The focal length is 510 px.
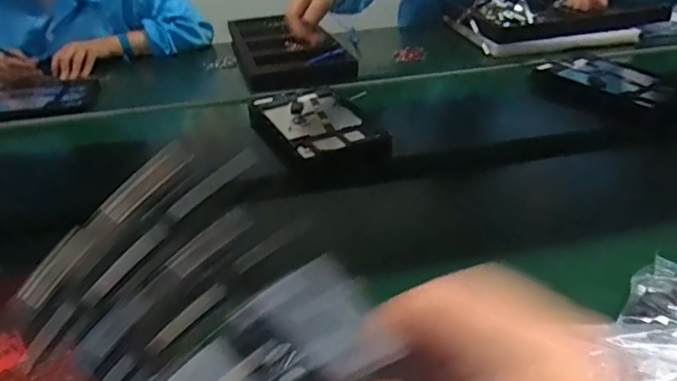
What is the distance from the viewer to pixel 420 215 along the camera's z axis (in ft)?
2.627

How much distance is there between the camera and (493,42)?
1103 mm

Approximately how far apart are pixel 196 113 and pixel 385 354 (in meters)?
0.897

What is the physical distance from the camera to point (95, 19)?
1.165m

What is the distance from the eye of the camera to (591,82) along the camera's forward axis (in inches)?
35.48

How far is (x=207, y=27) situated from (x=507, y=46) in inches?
27.17

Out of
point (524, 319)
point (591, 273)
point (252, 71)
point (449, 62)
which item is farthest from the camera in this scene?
point (449, 62)

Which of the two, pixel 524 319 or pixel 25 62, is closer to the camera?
pixel 524 319

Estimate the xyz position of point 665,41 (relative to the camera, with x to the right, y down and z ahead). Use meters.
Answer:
(0.731, -0.334, 1.141)

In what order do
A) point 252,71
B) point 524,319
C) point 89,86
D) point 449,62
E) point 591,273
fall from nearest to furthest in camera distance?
1. point 524,319
2. point 591,273
3. point 252,71
4. point 89,86
5. point 449,62

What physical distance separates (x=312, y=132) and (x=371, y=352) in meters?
0.666

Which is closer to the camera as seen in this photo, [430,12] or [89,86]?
[89,86]

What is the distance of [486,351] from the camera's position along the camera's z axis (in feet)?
0.436

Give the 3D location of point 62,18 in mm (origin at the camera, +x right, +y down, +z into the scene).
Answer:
(-607, -380, 1123)

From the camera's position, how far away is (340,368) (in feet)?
0.487

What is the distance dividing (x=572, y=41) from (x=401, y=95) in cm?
40.7

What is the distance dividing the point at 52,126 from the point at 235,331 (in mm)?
956

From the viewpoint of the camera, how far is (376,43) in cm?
151.1

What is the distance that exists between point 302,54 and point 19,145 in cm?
56.9

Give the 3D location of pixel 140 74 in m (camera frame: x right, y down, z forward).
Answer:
(-0.461, -0.270, 1.187)

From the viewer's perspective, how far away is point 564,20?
1129mm

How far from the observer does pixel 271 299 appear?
0.143 m

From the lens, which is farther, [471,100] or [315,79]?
[471,100]
